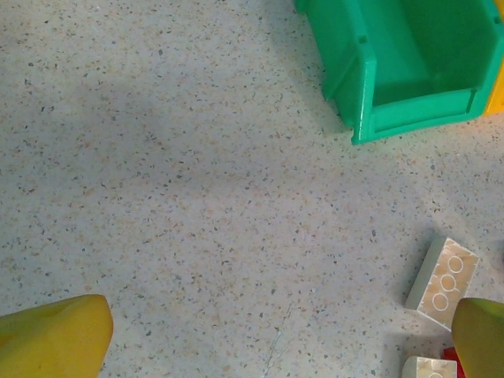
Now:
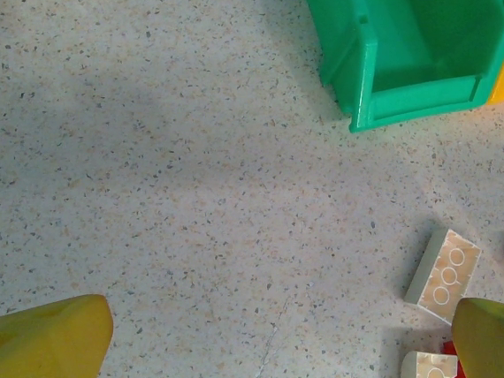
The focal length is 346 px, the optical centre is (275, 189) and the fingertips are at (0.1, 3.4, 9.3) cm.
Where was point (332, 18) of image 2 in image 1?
[333, 37]
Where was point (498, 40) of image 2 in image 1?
[490, 55]
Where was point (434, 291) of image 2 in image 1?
[433, 298]
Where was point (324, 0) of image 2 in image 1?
[326, 20]
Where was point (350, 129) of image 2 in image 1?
[352, 141]
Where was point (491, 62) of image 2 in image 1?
[485, 76]
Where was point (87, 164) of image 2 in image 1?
[101, 174]
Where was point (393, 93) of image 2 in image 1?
[393, 106]
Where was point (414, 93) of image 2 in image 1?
[412, 106]
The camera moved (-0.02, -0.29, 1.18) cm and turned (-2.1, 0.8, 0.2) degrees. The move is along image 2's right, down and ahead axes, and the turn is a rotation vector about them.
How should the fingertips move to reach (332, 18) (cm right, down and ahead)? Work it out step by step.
Same point in image 1: (333, 37)
Lens distortion: small
With the camera's turn undone = (333, 37) rotated by (2.1, -0.8, -0.2) degrees = (328, 22)
Parallax in x = 328 − 332 = -4 px, too small to triangulate
Depth by eye ≈ 26.0 cm
Right of the camera ≈ 4.3 cm
Down from the camera ≈ -13.0 cm
Offset = (right, down, depth) − fingertips = (4.3, -13.0, 26.0) − (0.1, 3.4, 9.3) = (4.2, -16.4, 16.7) cm
Would closing now pinch that exact spot? no
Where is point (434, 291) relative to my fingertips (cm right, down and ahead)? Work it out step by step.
Same point in image 1: (433, 298)
Lens distortion: small
With the camera's turn undone = (433, 298) rotated by (2.1, -0.8, -0.2) degrees = (426, 283)
Parallax in x = 426 − 434 = -8 px, too small to triangulate
Depth by eye ≈ 24.9 cm
Right of the camera ≈ 11.6 cm
Down from the camera ≈ 7.5 cm
Offset = (right, down, depth) − fingertips = (11.6, 7.5, 24.9) − (0.1, 3.4, 9.3) = (11.5, 4.1, 15.6) cm
Would closing now pinch that exact spot? no
